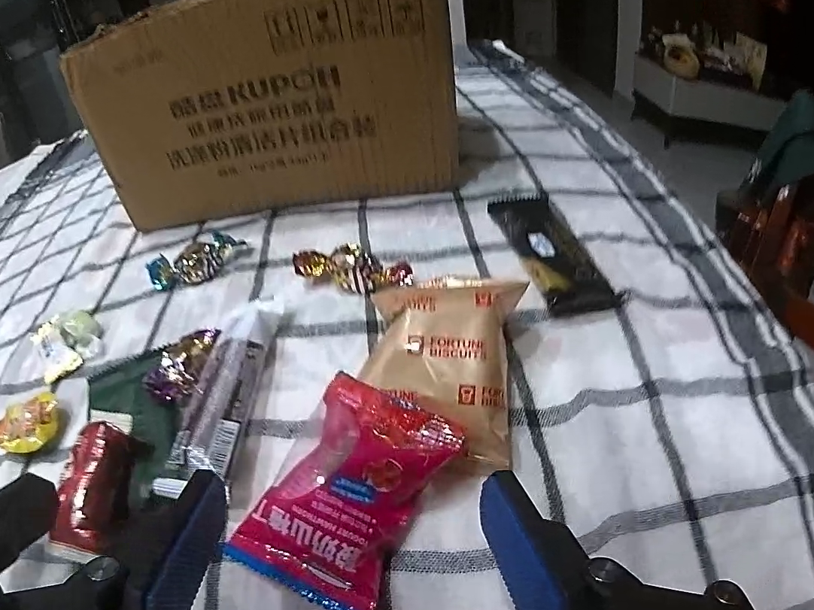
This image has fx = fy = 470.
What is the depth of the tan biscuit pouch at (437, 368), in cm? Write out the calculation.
Physical size ≈ 5.3 cm
Edges: (364, 362), (506, 375)
Size in pixels = √((506 - 364)² + (375 - 362)²) = 143 px
Depth = focal length · physical size / size in pixels = 470 · 5.3 / 143 = 17.4 cm
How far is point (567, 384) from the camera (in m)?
0.177
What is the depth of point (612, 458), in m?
0.152
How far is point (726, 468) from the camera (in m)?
0.136
